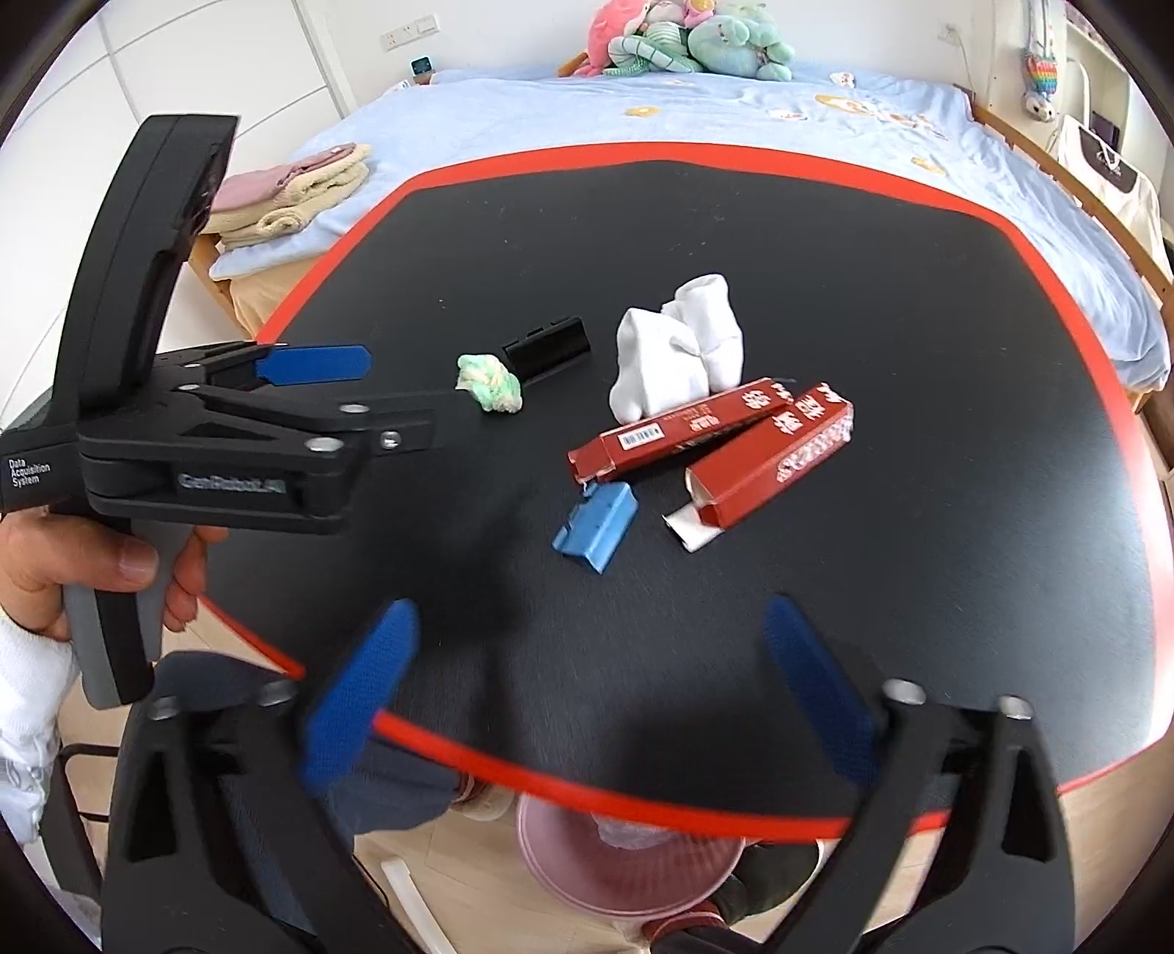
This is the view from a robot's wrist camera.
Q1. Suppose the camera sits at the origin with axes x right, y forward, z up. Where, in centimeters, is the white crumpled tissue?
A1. 3.7, 17.2, 5.2

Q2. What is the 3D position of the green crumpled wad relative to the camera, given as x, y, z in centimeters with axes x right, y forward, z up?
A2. -4.4, 20.2, 4.3

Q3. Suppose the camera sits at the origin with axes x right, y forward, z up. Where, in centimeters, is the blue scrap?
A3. 0.4, 16.0, -1.8

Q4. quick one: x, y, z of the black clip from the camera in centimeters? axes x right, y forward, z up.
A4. -1.7, 21.5, 6.3

